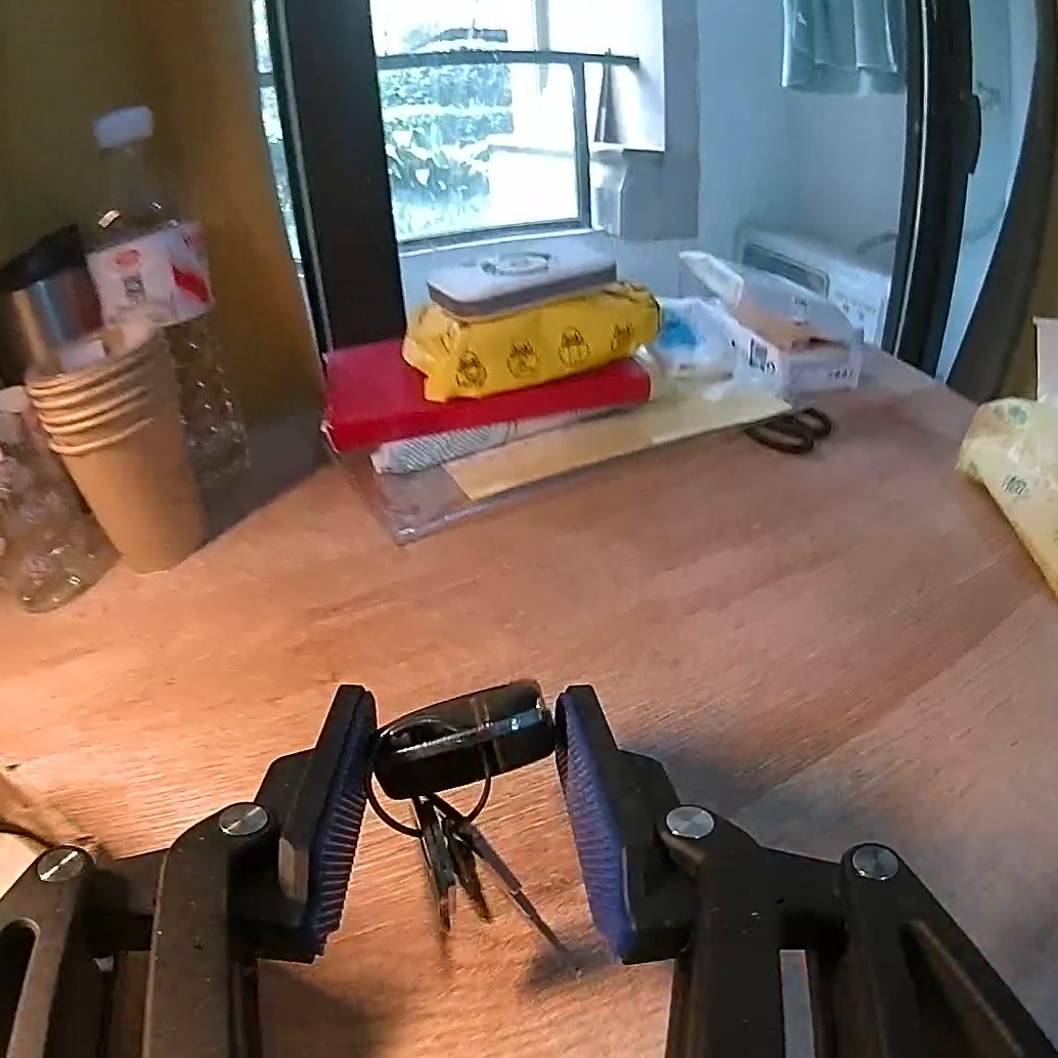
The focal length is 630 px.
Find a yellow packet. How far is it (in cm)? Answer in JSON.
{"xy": [572, 335], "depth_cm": 31.7}
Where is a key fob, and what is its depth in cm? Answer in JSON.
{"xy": [447, 745], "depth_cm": 11.3}
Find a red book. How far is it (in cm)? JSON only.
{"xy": [372, 394], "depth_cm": 34.1}
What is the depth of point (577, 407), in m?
0.338
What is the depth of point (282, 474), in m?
0.358
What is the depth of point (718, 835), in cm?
7.3
